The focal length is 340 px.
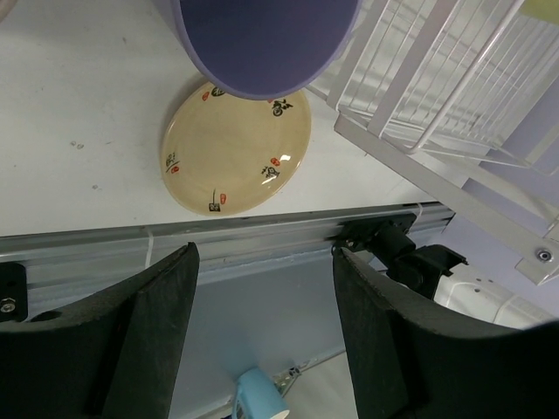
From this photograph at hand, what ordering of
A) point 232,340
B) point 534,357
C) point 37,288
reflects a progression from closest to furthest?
point 534,357
point 37,288
point 232,340

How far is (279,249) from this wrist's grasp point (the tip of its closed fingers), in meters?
0.336

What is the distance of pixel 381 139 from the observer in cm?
25.5

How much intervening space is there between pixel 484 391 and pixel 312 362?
0.972 meters

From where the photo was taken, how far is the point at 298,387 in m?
0.982

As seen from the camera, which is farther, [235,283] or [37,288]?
[235,283]

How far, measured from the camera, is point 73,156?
256mm

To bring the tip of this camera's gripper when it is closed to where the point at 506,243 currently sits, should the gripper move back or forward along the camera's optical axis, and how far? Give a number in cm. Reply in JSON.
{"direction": "forward", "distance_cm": 4.2}

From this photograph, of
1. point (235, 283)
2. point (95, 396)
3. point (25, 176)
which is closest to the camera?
point (95, 396)

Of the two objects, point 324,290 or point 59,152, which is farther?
point 324,290

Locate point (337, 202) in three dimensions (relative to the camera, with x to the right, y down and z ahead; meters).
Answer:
(0.085, -0.014, 0.493)

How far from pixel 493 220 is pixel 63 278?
1.155 feet

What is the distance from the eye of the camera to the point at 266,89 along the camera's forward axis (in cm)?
15.8

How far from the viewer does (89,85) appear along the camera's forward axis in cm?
23.2

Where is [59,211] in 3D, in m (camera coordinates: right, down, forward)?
(-0.179, 0.000, 0.277)

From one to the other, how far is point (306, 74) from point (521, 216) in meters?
0.711

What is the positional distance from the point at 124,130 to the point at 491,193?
73.6cm

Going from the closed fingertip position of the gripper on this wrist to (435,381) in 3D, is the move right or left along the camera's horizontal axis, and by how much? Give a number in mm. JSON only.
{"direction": "right", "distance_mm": 32}

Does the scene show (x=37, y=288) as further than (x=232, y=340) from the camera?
No

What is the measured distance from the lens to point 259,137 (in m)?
0.336

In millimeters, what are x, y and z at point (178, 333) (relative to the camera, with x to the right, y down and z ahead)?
(-36, 44, 123)

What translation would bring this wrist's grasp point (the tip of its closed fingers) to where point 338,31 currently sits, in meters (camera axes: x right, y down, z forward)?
(0.034, -0.103, 0.012)

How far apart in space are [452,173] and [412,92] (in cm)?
29.0

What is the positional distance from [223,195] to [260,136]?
0.072 m

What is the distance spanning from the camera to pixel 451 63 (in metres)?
0.429

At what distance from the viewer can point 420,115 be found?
1.531 feet

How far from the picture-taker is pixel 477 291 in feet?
1.511
